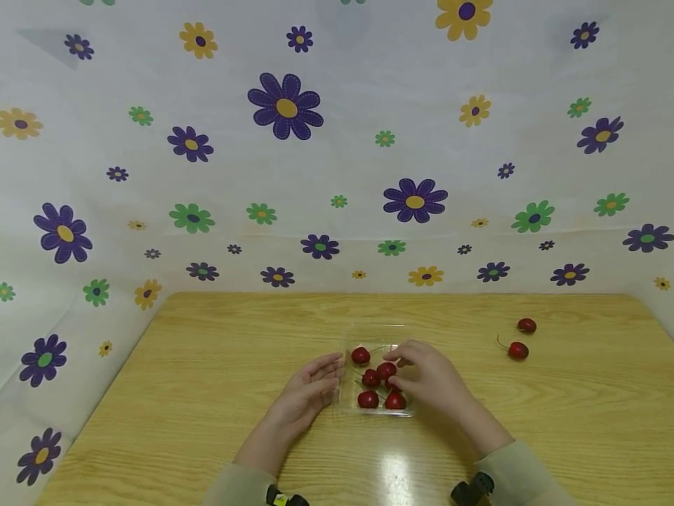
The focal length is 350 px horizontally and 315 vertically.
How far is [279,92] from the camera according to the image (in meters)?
0.440

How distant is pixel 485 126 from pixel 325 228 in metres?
0.309

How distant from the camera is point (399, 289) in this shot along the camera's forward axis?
724 millimetres

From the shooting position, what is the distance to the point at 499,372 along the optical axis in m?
0.563

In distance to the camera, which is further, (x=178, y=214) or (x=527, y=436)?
(x=178, y=214)

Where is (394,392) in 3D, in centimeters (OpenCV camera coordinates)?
(9.1, 24.3, 53.7)

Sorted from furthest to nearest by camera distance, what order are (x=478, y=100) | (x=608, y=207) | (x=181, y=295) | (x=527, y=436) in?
(x=181, y=295) > (x=608, y=207) > (x=527, y=436) > (x=478, y=100)

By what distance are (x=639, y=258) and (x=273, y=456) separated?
71.2 centimetres

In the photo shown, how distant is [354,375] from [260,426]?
175mm

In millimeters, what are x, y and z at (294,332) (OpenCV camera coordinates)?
(-82, 172, 681)

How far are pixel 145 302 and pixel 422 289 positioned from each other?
21.99 inches

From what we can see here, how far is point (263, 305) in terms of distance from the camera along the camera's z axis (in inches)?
29.50

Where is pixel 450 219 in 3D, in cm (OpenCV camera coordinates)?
(18.7, -6.2, 55.6)

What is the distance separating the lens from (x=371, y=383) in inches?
22.22

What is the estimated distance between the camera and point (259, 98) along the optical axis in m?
0.455

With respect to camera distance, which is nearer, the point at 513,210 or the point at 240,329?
the point at 513,210

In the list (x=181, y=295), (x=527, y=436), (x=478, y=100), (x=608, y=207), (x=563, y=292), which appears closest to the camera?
(x=478, y=100)

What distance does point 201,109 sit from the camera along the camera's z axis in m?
0.483

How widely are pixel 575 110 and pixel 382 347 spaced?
19.81 inches

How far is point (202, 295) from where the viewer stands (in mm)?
784

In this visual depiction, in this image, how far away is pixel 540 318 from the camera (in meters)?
0.643

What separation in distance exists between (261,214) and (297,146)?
0.162 meters

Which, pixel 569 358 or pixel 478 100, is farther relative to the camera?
pixel 569 358
